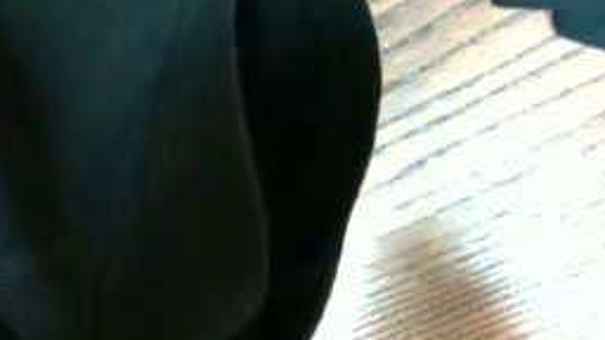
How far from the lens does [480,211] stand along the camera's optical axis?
0.287 meters

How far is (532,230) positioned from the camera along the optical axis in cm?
29.1

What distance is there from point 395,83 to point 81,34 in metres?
0.105

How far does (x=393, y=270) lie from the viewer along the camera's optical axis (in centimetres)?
29.5

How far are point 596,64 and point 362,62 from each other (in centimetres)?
7.3

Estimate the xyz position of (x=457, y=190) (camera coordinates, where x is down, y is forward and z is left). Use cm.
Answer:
(0.6, 28.4, -5.1)

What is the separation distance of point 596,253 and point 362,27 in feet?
0.379

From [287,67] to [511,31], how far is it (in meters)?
0.072

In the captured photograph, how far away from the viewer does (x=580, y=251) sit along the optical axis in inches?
11.61

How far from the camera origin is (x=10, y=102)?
23.8 cm

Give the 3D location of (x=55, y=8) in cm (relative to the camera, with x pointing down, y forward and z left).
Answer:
(-5.1, 23.3, 7.8)

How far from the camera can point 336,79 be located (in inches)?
10.07

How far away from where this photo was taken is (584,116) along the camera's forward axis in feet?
0.902

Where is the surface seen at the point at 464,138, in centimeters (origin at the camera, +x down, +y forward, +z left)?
(-1.1, 27.6, -5.2)

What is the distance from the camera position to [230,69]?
24.1 cm

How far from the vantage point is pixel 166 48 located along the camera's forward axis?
0.780ft

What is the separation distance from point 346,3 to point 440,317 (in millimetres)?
124

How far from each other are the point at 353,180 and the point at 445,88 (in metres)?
0.043
